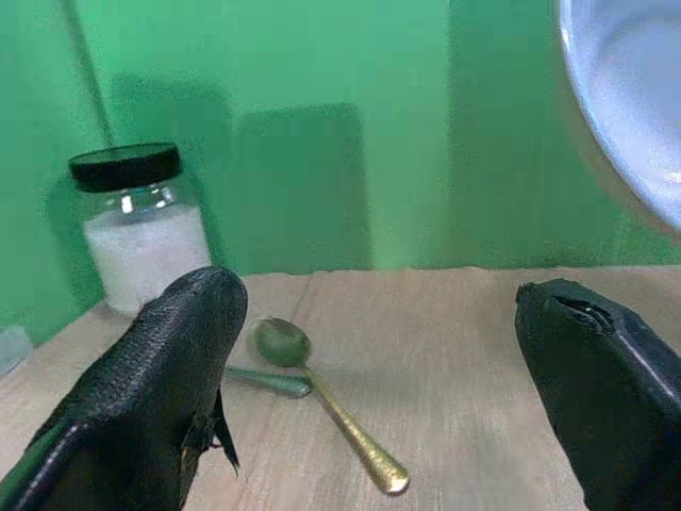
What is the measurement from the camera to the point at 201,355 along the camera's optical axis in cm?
7.6

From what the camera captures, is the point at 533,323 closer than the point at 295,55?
Yes

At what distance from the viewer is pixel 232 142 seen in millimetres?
431

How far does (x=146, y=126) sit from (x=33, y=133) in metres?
0.097

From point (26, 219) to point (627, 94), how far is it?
0.436 m

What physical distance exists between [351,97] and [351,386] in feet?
0.844

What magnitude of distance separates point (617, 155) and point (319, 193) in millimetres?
319

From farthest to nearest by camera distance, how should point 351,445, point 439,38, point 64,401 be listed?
point 439,38 → point 351,445 → point 64,401

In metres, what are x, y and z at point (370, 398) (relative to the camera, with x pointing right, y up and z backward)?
(0.018, -0.094, -0.286)

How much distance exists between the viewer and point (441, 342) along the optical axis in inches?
13.17

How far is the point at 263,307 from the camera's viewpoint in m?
0.414

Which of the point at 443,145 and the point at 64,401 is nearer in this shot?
the point at 64,401

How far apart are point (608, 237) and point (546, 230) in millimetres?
58

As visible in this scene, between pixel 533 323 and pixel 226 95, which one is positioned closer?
pixel 533 323

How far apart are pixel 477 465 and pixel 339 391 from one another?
0.100 metres

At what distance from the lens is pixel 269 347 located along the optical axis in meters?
0.337

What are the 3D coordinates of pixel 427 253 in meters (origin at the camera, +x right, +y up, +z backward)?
(0.087, 0.003, -0.446)

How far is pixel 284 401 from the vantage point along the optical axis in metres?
0.290

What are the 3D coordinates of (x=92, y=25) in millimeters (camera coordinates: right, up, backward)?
(-239, 221, -408)

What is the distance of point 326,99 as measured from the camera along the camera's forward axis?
402 millimetres

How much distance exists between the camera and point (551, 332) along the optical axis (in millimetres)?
83

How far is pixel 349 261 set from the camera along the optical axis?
46.3 cm

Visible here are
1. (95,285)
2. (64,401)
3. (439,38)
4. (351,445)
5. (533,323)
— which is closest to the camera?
(64,401)
